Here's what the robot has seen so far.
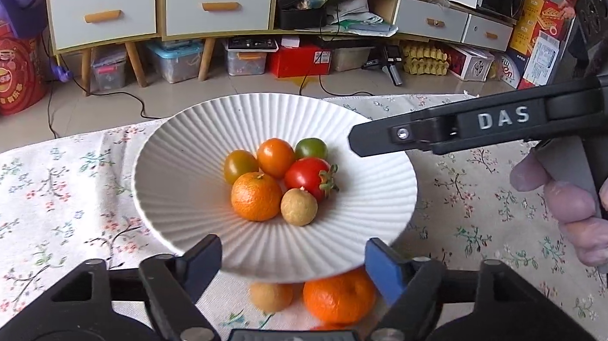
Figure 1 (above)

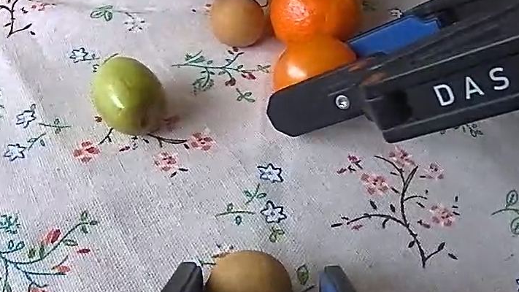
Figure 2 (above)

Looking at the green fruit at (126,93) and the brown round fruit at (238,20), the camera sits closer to the green fruit.
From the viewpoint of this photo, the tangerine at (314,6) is 23.1 cm away.
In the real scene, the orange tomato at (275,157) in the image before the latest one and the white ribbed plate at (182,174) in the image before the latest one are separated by 7.2 cm, point to point.
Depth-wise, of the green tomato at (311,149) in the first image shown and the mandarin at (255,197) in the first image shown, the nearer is the mandarin.
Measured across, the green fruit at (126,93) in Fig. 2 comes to 3.3 cm.
